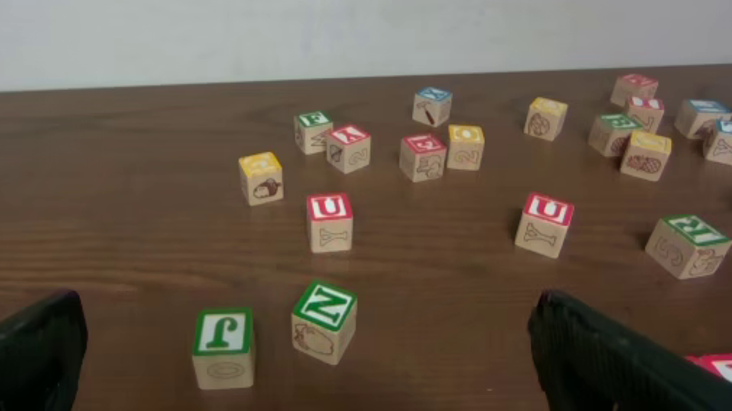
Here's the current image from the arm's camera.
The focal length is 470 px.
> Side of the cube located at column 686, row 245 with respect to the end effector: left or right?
right
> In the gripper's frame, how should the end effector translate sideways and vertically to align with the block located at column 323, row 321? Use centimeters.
right: 1.1 cm / down: 12.4 cm
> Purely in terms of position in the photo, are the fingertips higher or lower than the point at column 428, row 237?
lower
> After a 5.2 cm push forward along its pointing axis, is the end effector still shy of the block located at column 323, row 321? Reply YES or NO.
YES
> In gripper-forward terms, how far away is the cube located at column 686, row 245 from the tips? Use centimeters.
17.7 cm
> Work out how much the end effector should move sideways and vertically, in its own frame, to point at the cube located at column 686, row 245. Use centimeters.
right: 25.1 cm / down: 11.7 cm
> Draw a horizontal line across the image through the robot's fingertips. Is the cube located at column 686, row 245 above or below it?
above
